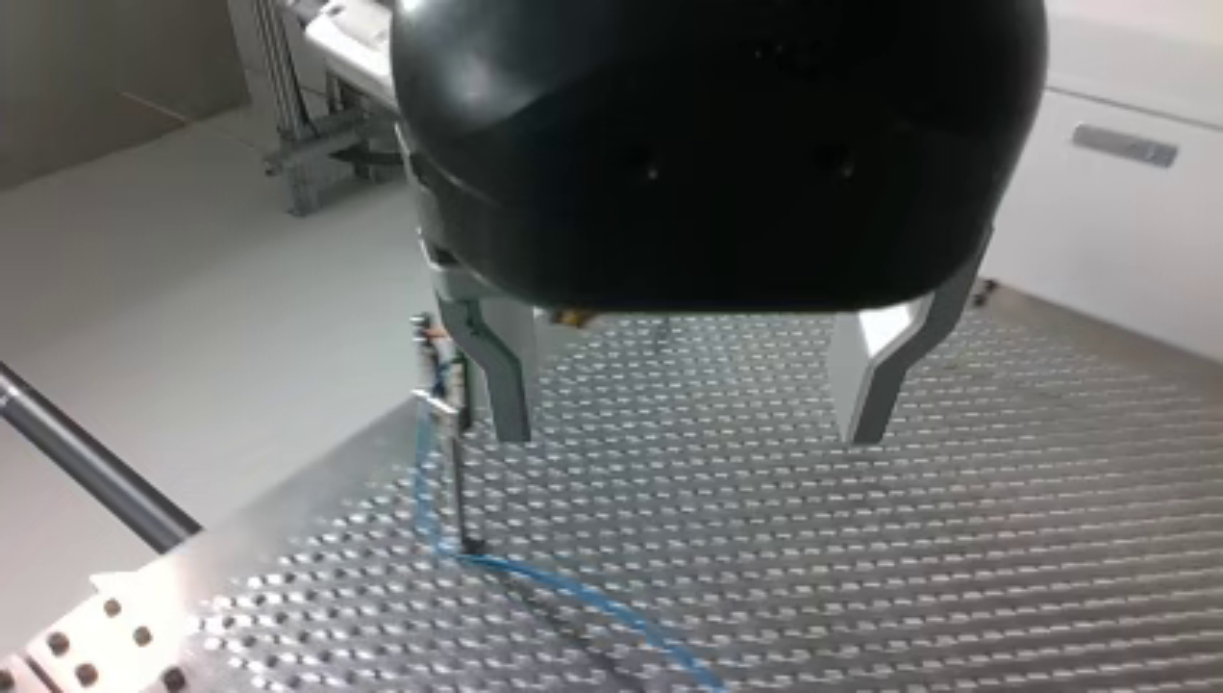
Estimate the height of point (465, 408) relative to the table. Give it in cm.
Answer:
12.3
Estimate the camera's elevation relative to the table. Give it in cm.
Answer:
42.8
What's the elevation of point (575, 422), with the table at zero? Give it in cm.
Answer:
0.0
